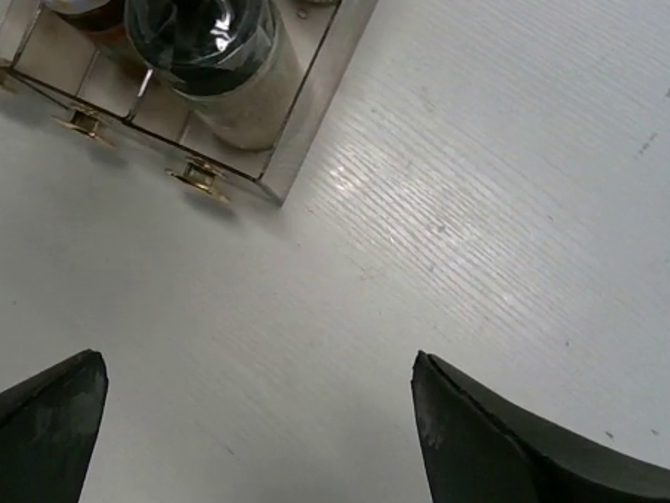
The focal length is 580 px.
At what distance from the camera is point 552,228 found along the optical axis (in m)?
0.327

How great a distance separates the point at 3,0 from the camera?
389 mm

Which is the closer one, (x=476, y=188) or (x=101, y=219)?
(x=476, y=188)

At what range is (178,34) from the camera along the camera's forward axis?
24.1cm

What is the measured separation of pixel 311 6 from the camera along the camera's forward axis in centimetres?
36.0

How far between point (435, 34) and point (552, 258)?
143 mm

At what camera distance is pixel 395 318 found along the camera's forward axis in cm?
33.1

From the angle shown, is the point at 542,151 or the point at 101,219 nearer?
the point at 542,151

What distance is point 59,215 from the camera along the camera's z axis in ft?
1.197

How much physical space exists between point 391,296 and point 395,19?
16.2 cm

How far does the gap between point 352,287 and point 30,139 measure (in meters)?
0.236

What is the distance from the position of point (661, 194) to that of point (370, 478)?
21.9 centimetres

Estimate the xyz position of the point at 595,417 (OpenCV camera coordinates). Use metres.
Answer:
(0.137, 0.088, 0.312)

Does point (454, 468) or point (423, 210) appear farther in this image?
point (423, 210)

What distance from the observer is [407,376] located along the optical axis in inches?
12.84

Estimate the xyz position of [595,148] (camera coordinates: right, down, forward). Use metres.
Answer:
(0.140, -0.055, 0.330)

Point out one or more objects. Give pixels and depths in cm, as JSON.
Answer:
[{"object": "dark-capped jar", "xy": [200, 12], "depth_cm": 23.8}]

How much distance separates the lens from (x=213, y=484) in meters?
0.331
